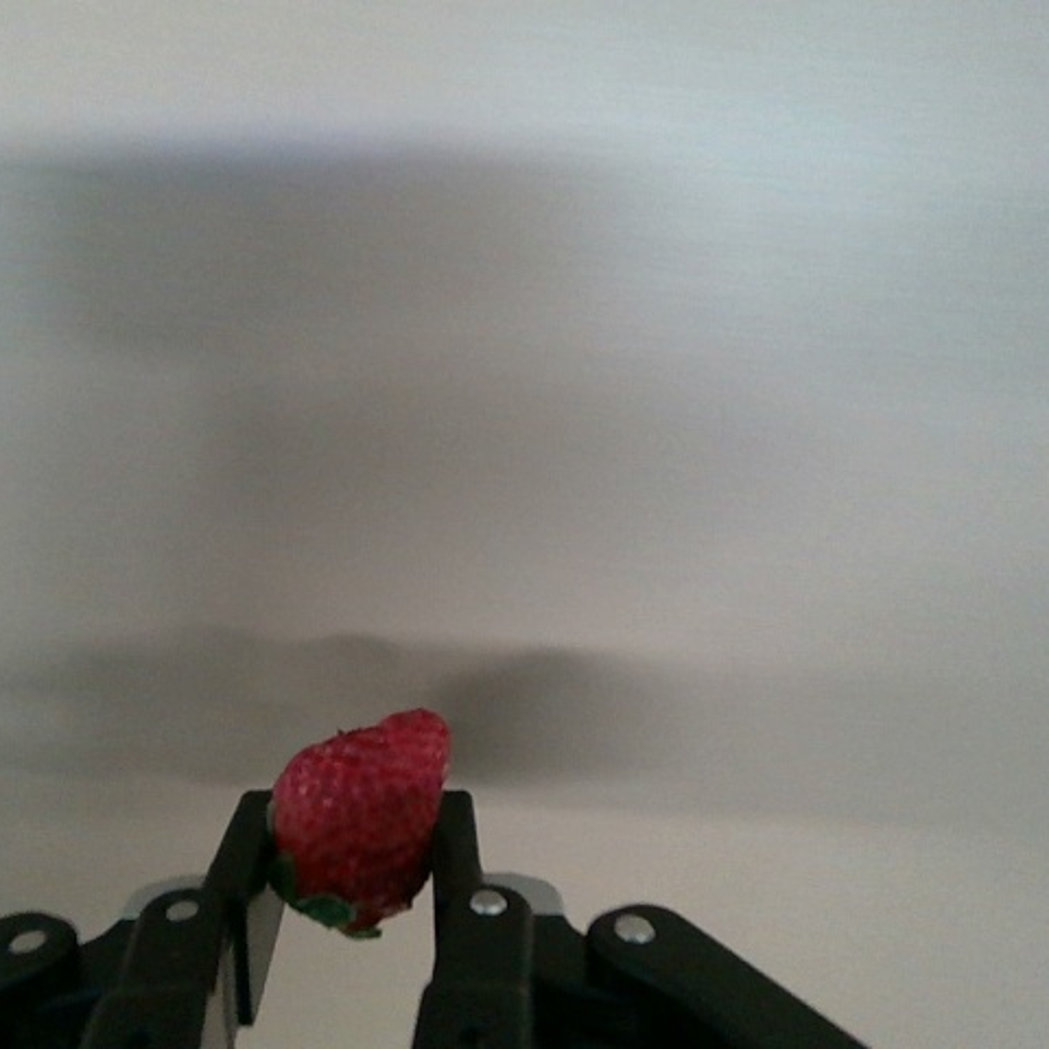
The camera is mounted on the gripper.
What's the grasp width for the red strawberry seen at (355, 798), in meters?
~0.026 m.
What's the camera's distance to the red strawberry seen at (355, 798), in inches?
~5.2 in.
